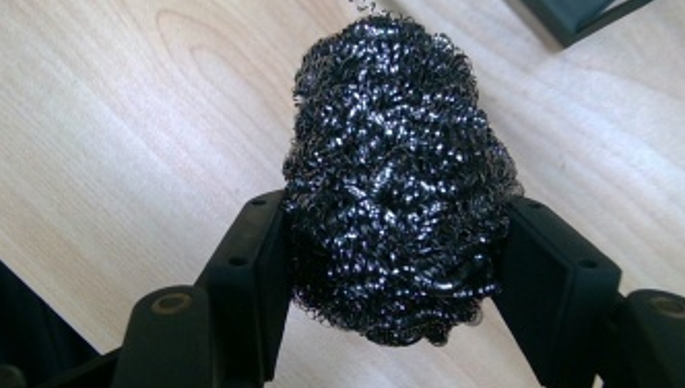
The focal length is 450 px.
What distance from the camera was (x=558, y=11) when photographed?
176mm

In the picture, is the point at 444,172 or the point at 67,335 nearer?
the point at 444,172

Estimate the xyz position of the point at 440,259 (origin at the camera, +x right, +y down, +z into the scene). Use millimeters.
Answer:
(18, 12, 82)

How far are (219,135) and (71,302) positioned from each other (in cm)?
10.7

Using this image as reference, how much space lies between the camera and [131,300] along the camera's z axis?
211mm

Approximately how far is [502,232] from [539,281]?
0.013m

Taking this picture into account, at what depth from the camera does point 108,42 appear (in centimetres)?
20.4

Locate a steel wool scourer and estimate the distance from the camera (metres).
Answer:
(395, 180), 0.081 metres

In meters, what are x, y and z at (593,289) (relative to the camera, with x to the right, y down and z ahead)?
(0.040, 0.015, 0.070)

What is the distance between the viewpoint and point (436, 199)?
0.267 feet

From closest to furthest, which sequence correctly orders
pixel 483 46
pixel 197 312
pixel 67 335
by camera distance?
pixel 197 312, pixel 483 46, pixel 67 335

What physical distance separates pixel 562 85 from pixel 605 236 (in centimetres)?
6.9

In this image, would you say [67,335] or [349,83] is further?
[67,335]

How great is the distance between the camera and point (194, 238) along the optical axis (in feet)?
0.679

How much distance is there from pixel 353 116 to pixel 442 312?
41mm

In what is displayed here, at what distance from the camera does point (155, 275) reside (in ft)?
0.687

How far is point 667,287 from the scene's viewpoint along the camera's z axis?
0.193m

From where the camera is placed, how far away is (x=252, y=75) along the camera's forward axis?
0.200 metres
